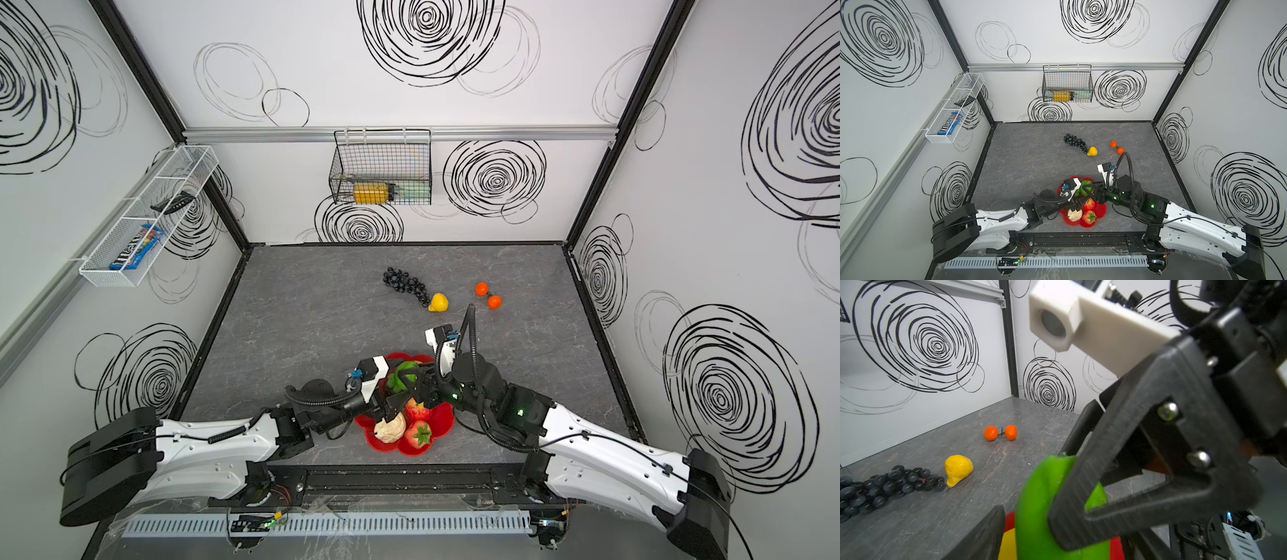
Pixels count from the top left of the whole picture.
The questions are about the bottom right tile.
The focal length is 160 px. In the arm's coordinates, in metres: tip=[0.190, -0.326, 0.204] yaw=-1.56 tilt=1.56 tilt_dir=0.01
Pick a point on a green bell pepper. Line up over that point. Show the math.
Green bell pepper: pixel (1033, 510)
Spot straight below the gripper: (1060, 512)
Offset right in the picture ≈ -0.012 m
Offset up in the picture ≈ -0.015 m
Picture right, in the arm's axes = (cos(yaw), sin(yaw)) = (cos(-1.56), sin(-1.56)) = (0.011, -1.000)
Picture up, in the arm's axes = (-sin(yaw), cos(yaw)) = (1.000, 0.011)
Move = offset right * picture right + offset up * picture up = -0.012 * (0.011, -1.000) + (-0.015) * (1.000, 0.011) = (-0.015, 0.012) m
New position = tip + move = (0.190, -0.326) + (-0.015, 0.012) = (0.175, -0.314) m
Distance to move = sqrt((-0.015)^2 + 0.012^2) = 0.019 m
Lined up before moving (within 0.02 m)? 0.019 < 0.02, so yes
